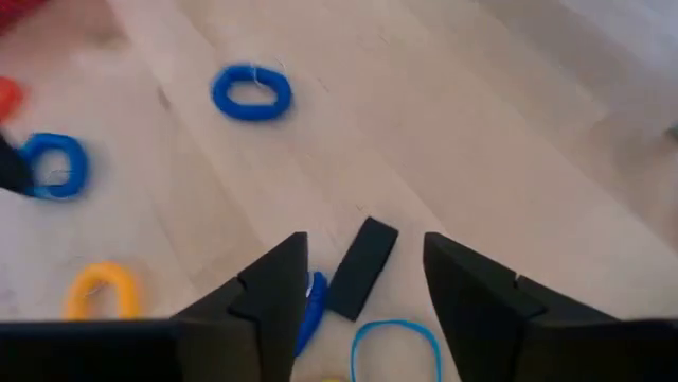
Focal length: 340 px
The black clip seen at (x=361, y=268) — how far ahead of the fingertips along the approach axis, in meters? Round it. Digits only. 0.06
Using the camera on my hand, how far up or down is the black clip seen at (x=361, y=268) from where I point, in meters? Round it. Digits only. Use signs: + is down. +0.05
